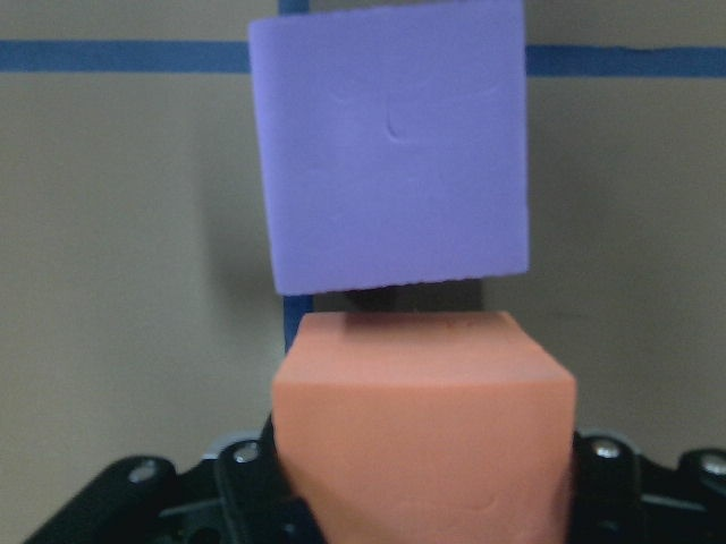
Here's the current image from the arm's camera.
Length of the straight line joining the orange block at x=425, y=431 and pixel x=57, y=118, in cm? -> ~15.4 centimetres
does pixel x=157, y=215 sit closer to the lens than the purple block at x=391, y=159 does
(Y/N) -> N
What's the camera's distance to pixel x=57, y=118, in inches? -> ~6.8 inches
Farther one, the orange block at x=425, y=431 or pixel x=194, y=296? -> pixel x=194, y=296
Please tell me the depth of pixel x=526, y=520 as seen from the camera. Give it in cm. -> ~8.0 centimetres
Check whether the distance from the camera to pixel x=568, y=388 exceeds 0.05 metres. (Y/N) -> Y
